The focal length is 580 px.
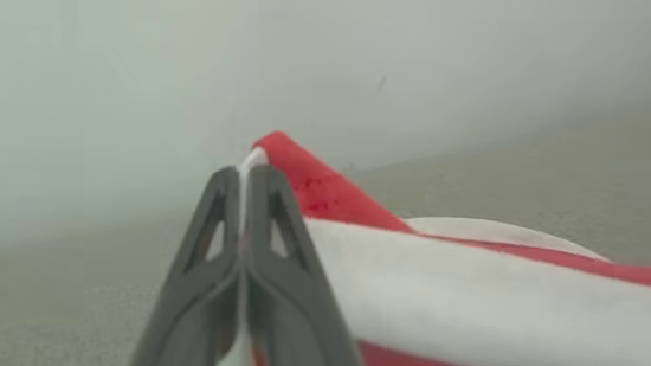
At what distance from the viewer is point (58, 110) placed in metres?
0.460

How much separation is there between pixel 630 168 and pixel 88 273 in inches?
14.80

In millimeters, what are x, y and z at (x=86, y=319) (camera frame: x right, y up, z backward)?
(-128, -74, -296)

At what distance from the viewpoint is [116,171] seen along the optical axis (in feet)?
1.669

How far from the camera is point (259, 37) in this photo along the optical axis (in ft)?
1.657

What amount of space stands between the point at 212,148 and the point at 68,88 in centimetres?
14.4

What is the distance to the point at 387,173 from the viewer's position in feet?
1.442

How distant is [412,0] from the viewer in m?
0.550

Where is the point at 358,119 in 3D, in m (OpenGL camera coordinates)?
(0.033, 0.065, -0.591)

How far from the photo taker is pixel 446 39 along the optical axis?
0.588 metres

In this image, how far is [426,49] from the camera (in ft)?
1.915

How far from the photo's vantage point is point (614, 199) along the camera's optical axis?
399 millimetres

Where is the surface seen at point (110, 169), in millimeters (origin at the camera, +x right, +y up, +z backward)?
(-195, 12, -505)

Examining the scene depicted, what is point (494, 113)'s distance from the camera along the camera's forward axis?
2.170 ft

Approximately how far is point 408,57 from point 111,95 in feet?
0.946

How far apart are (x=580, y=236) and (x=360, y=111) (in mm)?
272
